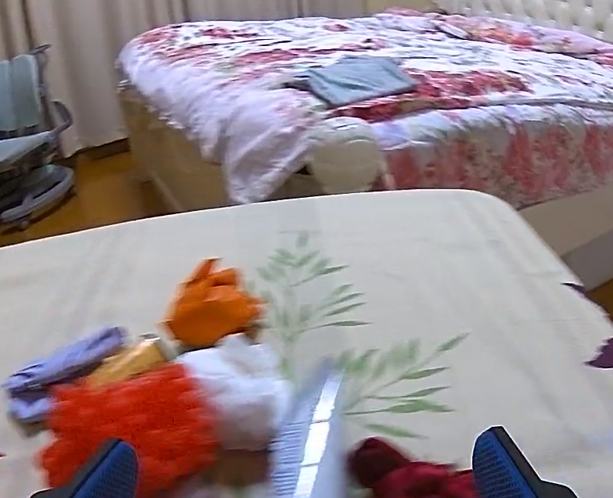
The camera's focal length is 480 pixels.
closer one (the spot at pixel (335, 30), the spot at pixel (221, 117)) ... spot at pixel (221, 117)
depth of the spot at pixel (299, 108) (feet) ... 2
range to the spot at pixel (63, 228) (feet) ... 6
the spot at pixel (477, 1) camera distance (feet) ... 8
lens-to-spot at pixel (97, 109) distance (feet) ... 8
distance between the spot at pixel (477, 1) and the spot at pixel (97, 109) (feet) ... 8
